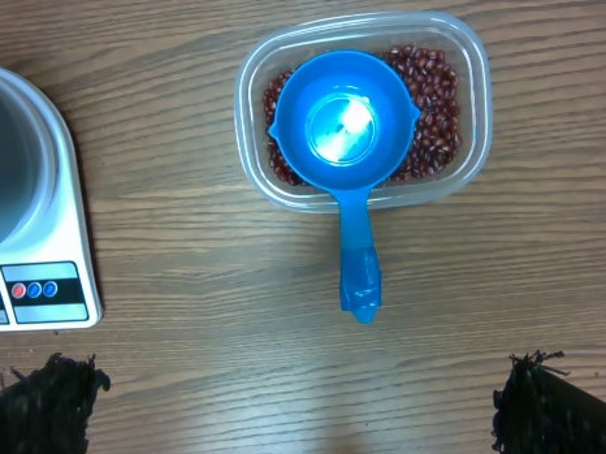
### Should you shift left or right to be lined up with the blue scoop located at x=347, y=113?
right

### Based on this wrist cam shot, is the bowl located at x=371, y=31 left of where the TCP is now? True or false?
false

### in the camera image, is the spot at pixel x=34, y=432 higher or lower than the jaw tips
lower

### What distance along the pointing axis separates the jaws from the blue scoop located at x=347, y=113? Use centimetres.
23.4cm

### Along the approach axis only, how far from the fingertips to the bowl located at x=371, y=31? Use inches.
8.6in

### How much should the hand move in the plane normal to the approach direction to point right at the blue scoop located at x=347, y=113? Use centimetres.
right: 3.1cm, up: 2.3cm

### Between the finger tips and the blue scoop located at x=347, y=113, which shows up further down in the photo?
the finger tips

